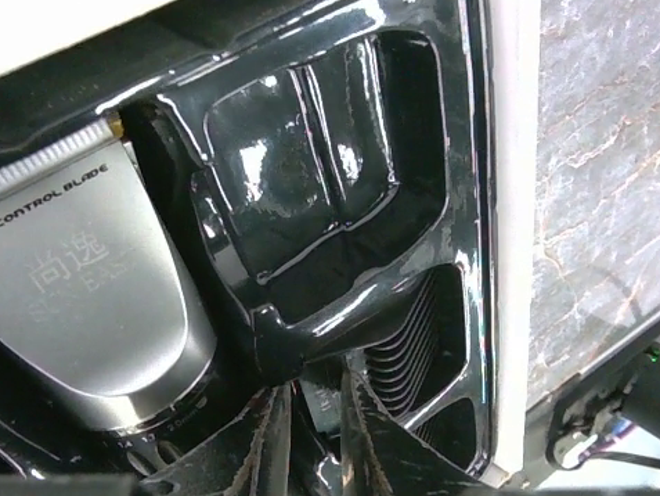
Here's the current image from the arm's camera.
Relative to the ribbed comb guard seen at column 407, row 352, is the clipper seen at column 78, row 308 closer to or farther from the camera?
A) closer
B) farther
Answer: A
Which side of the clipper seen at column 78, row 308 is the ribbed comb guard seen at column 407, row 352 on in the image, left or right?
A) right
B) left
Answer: A
